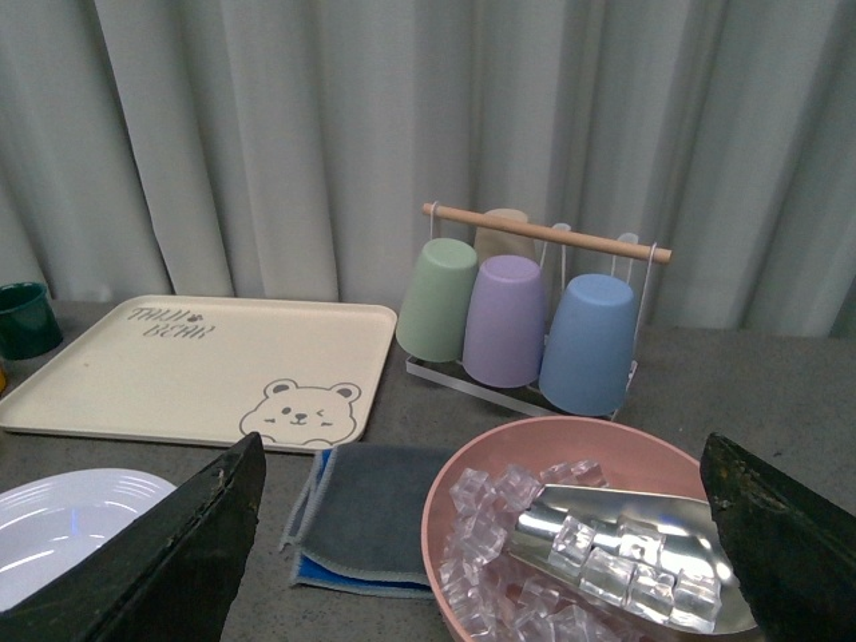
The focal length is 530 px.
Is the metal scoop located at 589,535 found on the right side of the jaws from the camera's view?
yes
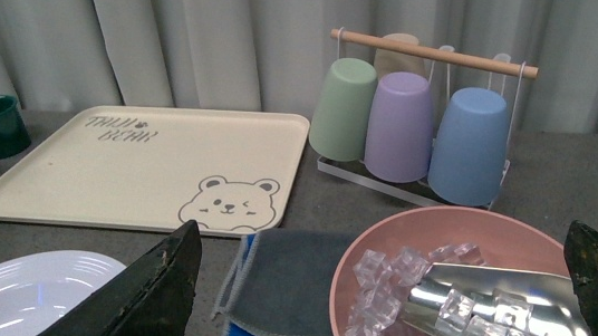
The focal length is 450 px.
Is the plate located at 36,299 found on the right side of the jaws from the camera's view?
no
